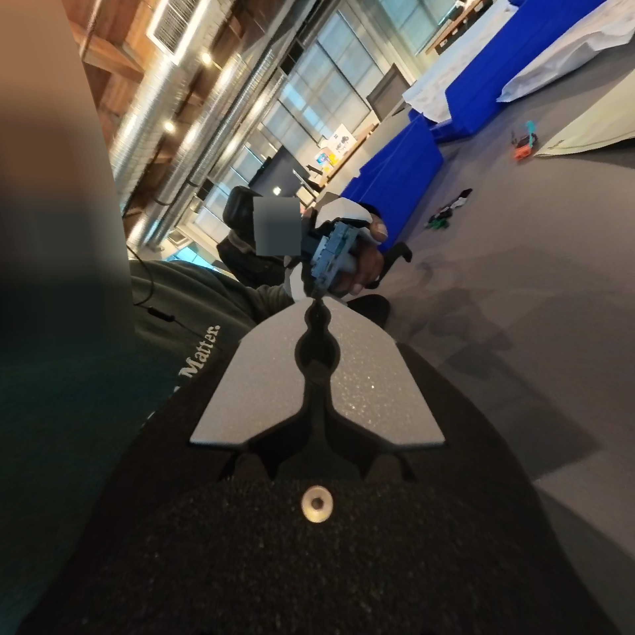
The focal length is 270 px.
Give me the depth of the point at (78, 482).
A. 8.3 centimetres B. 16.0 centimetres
B. 16.0 centimetres
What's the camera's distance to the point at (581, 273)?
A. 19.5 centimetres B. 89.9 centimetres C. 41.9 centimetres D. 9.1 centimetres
A. 19.5 centimetres
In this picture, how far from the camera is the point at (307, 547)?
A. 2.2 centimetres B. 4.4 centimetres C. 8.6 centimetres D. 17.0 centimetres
B. 4.4 centimetres
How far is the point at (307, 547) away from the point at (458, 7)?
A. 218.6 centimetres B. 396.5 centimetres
B. 396.5 centimetres
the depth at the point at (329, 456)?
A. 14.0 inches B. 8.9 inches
B. 8.9 inches
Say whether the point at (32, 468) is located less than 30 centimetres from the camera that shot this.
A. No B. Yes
B. Yes
